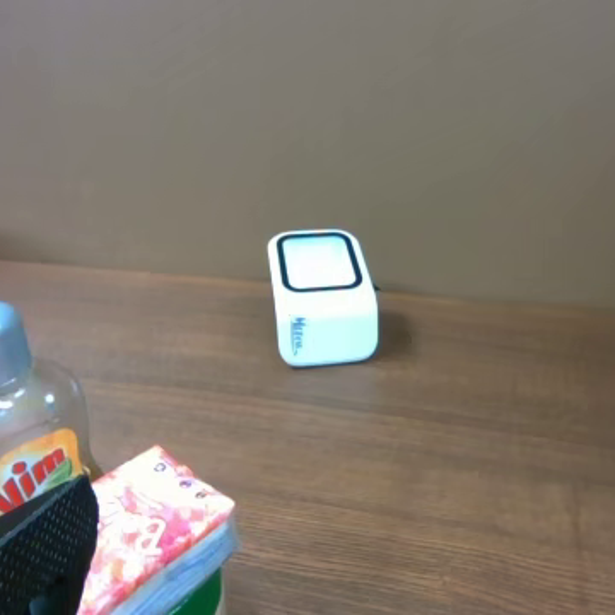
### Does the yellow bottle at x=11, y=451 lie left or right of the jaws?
Left

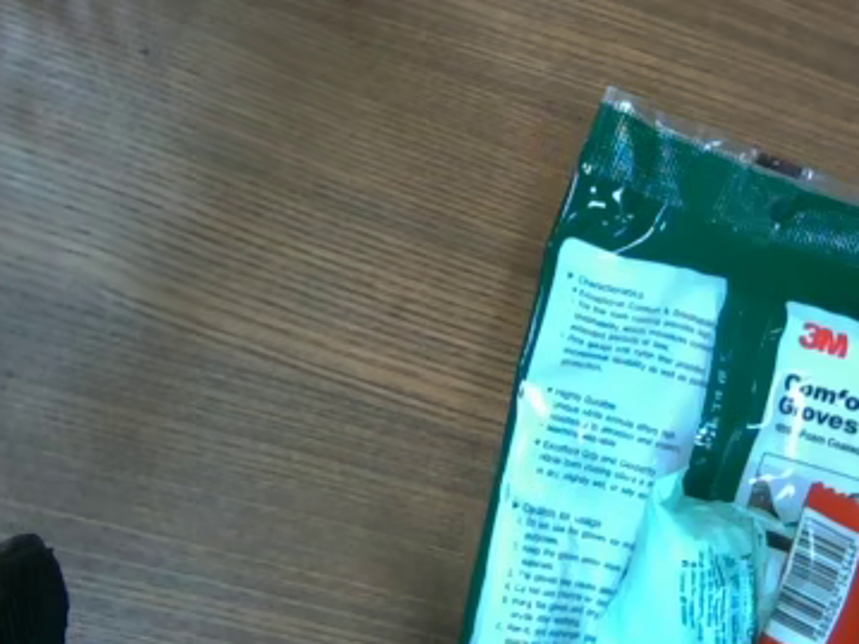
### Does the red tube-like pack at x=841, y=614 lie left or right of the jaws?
Right

